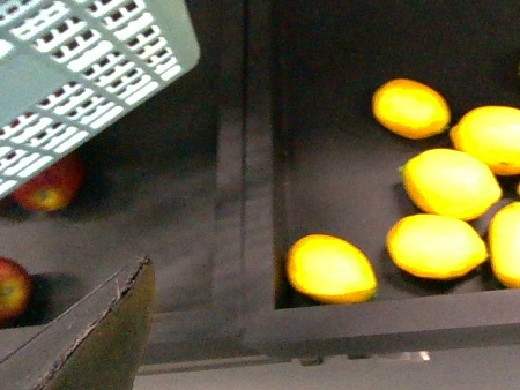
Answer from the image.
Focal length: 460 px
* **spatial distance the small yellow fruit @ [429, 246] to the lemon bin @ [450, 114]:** 7 inches
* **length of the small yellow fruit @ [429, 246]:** 3 inches
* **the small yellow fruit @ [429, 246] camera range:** 15 inches
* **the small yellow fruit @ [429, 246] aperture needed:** 2 inches
